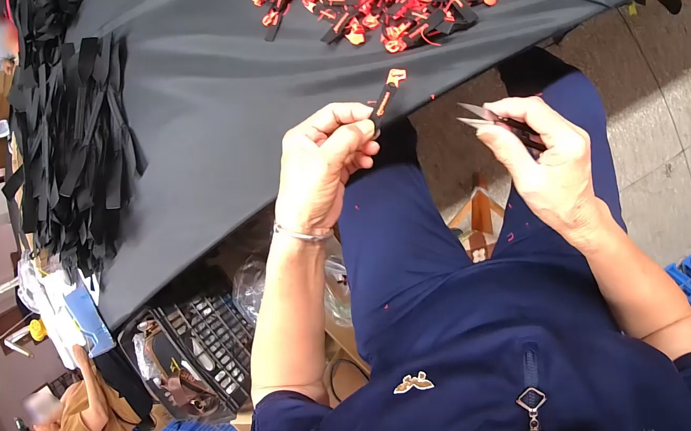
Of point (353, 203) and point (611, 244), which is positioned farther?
point (353, 203)

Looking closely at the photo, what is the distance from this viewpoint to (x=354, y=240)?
0.432 m

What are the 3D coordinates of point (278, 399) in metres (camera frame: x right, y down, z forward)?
(-0.075, 0.182, 0.282)

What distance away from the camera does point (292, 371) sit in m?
0.317

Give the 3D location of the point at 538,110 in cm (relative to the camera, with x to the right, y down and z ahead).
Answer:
(14.0, -7.8, 20.0)

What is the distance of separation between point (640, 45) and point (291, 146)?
1.196 metres

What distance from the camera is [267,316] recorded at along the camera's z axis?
0.305 m

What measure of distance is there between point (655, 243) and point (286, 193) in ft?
4.140

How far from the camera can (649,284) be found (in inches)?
8.06

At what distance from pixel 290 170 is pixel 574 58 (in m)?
1.011

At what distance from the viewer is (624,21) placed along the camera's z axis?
63.3cm

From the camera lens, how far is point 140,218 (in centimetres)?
49.4

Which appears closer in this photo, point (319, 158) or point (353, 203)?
point (319, 158)

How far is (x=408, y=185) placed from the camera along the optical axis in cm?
41.6

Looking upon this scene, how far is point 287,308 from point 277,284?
0.027m

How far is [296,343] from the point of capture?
312 millimetres

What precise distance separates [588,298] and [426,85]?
0.932 ft

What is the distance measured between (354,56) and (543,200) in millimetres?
222

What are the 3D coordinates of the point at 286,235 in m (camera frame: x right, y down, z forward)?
(-0.049, 0.017, 0.266)

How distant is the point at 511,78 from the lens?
543 millimetres
